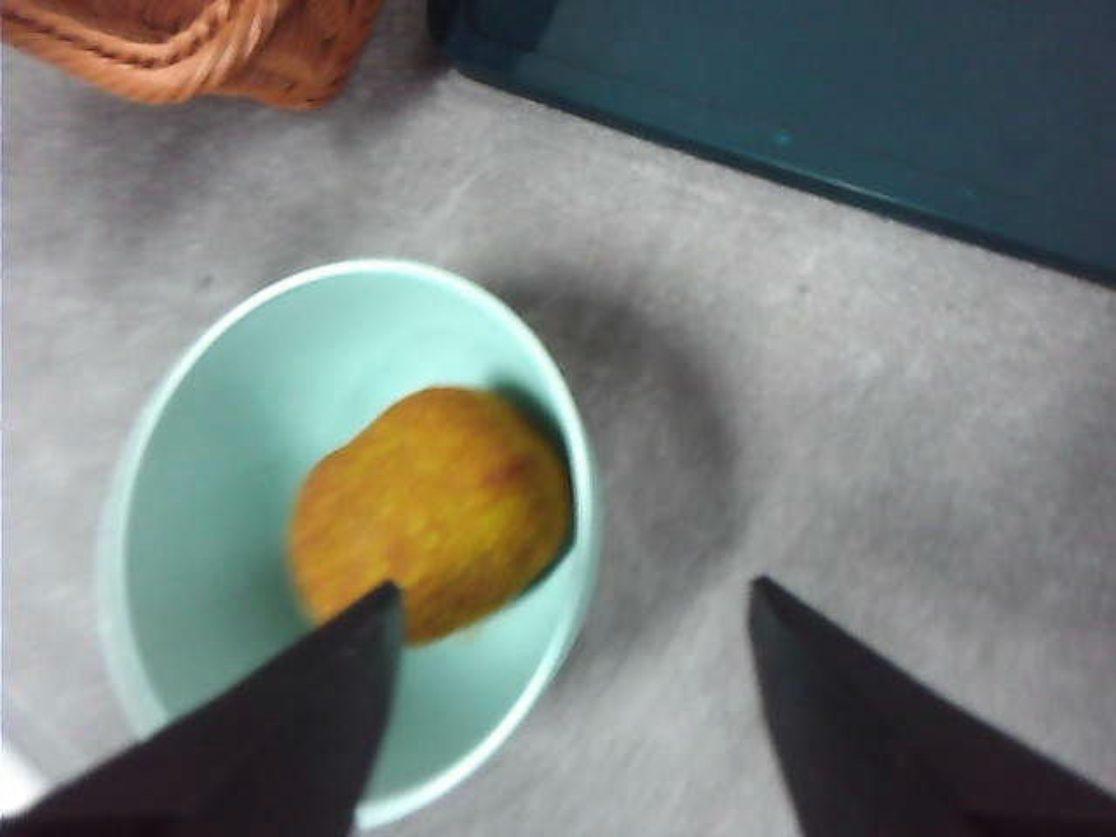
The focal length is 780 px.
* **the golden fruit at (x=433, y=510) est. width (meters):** 0.070
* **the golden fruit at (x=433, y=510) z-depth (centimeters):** 17.6
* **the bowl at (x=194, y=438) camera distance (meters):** 0.195
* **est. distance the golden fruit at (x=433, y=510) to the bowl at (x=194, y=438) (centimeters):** 6.6
